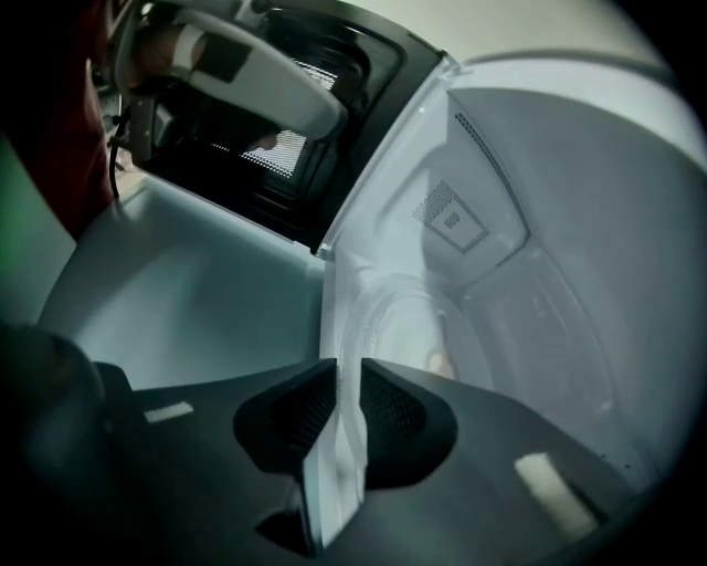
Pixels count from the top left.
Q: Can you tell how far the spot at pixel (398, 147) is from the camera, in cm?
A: About 11.2 cm
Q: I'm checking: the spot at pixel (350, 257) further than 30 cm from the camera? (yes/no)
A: No
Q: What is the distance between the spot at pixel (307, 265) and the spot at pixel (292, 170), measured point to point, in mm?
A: About 110 mm
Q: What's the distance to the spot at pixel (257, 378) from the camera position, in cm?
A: About 6.8 cm
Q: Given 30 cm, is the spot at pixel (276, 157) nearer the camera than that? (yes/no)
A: Yes
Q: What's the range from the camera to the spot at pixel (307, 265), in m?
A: About 0.206 m
